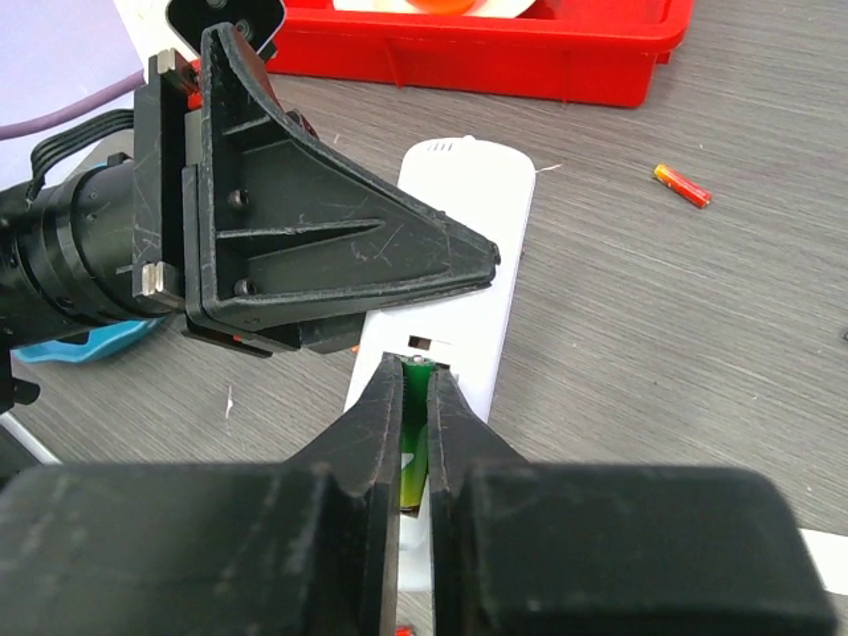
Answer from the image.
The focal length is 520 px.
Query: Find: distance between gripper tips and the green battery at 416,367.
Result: Approximately 0.9 centimeters.
